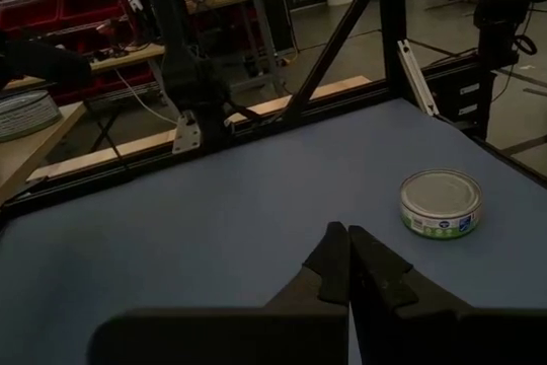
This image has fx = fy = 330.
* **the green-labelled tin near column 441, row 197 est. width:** 8 centimetres
